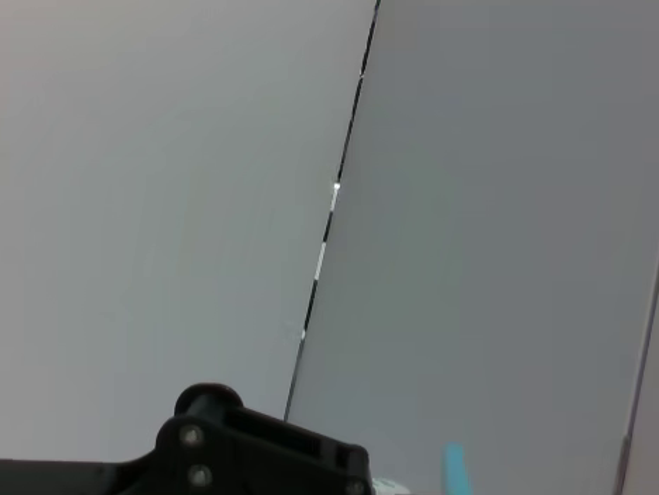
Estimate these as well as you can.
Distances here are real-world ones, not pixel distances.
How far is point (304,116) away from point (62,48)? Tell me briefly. About 0.244 m.
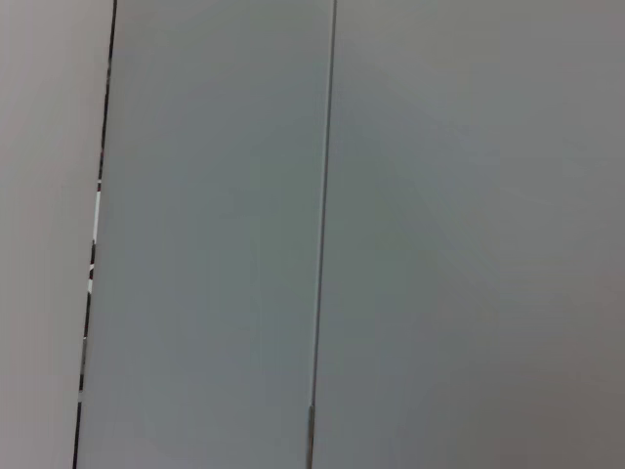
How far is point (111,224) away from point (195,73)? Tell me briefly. About 0.214 m.
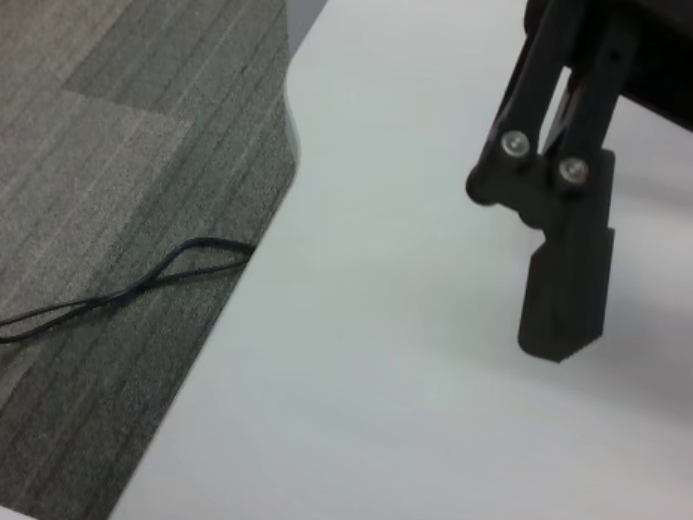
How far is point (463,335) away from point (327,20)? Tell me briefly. About 0.158 m.
